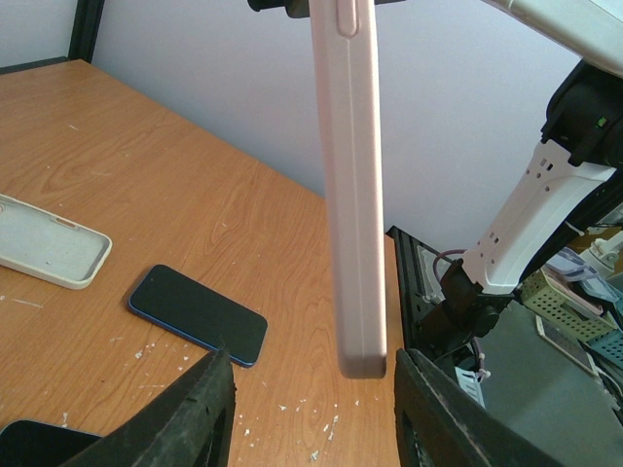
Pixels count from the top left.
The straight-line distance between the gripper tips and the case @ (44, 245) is 15.3 inches.
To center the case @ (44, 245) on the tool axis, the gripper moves 10.6 inches left and 3.8 inches down.
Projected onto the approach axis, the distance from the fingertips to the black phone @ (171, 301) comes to 10.3 inches.
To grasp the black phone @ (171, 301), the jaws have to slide left.
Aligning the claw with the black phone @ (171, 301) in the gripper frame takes 5.9 inches left and 6.3 inches down.
